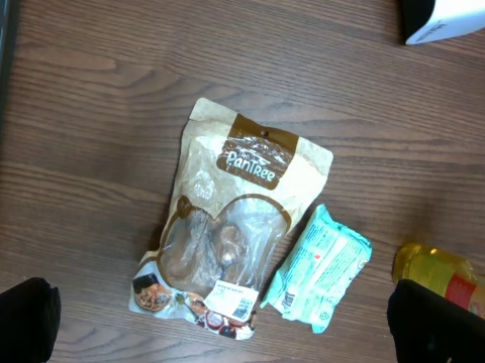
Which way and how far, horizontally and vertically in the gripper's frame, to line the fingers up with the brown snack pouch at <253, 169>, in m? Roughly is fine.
0.04 m right / 0.06 m down
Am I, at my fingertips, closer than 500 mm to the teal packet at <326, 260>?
yes
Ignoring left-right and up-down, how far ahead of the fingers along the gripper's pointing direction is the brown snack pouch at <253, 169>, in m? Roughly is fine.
~0.24 m
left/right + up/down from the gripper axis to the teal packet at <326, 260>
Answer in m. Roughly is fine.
0.12 m right / 0.15 m down
